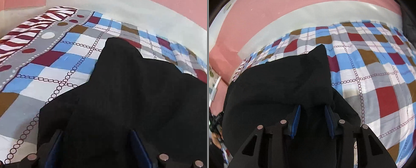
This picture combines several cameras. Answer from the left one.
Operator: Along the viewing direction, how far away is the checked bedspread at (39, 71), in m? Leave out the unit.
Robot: 0.199
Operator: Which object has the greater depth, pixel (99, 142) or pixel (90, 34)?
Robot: pixel (90, 34)
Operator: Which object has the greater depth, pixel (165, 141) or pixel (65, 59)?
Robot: pixel (65, 59)
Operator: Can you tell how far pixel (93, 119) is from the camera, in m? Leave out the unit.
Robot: 0.104
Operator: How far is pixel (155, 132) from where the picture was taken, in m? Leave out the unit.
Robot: 0.120
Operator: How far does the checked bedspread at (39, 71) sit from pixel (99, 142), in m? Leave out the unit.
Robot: 0.163
